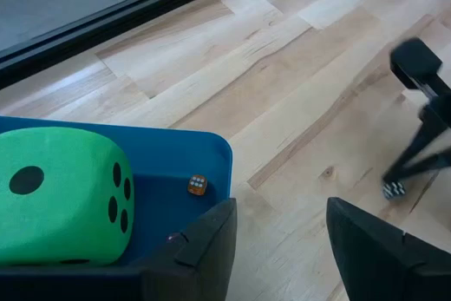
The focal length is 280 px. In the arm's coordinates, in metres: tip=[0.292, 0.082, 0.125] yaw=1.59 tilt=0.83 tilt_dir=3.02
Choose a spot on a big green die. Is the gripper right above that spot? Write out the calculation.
Big green die: at (56, 187)
Spot straight below the gripper: (247, 256)
Error right in the image ≈ -0.118 m
Error up in the image ≈ 0.024 m
Image right, in the arm's axes = (cos(yaw), sin(yaw)) = (cos(1.59), sin(1.59)) = (-0.019, 1.000)
Image up, in the arm's axes = (-sin(yaw), cos(yaw)) = (-1.000, -0.019)
Move = error right × image right + error up × image up = -0.118 × (-0.019, 1.000) + 0.024 × (-1.000, -0.019) = (-0.022, -0.118) m
New position = tip + move = (0.292, 0.082) + (-0.022, -0.118) = (0.270, -0.036) m
Length of the move = √((-0.022)² + (-0.118)²) = 0.120 m
Lined up (within 0.02 m)? 0.120 ≥ 0.02, so no
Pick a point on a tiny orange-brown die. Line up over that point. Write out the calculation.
Tiny orange-brown die: at (199, 181)
Spot straight below the gripper: (247, 256)
Error right in the image ≈ -0.044 m
Error up in the image ≈ 0.060 m
Image right, in the arm's axes = (cos(yaw), sin(yaw)) = (cos(1.59), sin(1.59)) = (-0.019, 1.000)
Image up, in the arm's axes = (-sin(yaw), cos(yaw)) = (-1.000, -0.019)
Move = error right × image right + error up × image up = -0.044 × (-0.019, 1.000) + 0.060 × (-1.000, -0.019) = (-0.059, -0.045) m
New position = tip + move = (0.292, 0.082) + (-0.059, -0.045) = (0.233, 0.037) m
Length of the move = √((-0.059)² + (-0.045)²) = 0.074 m
Lined up before the move (within 0.02 m)? 0.074 ≥ 0.02, so no
